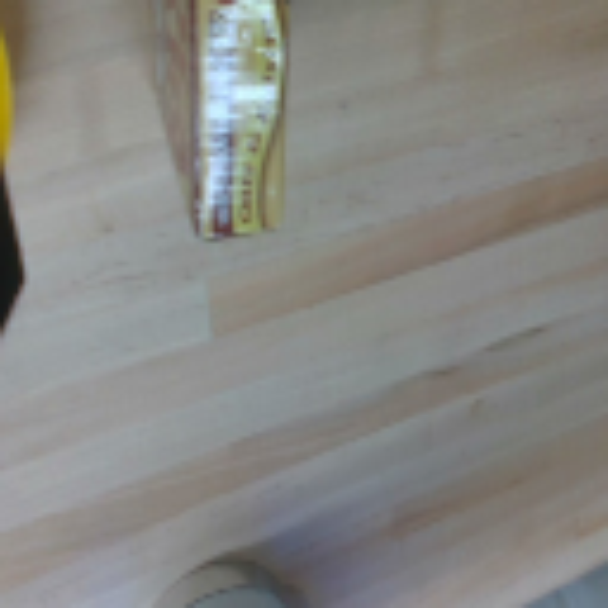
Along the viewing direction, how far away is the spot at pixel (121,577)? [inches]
Looking through the camera, the spot at pixel (121,577) is about 16.5 inches away.
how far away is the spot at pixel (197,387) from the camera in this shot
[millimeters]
The z-distance from the camera to the spot at pixel (197,387) is 385 millimeters.
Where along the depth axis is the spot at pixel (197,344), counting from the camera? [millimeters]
From the lens, the spot at pixel (197,344) is about 373 millimeters away.
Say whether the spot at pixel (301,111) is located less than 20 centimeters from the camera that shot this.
No.
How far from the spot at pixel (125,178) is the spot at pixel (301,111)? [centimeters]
Measured in 3D, the distance from the spot at pixel (301,111) to the spot at pixel (125,178) is 10.2 centimeters.
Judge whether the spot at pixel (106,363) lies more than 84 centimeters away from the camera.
No.
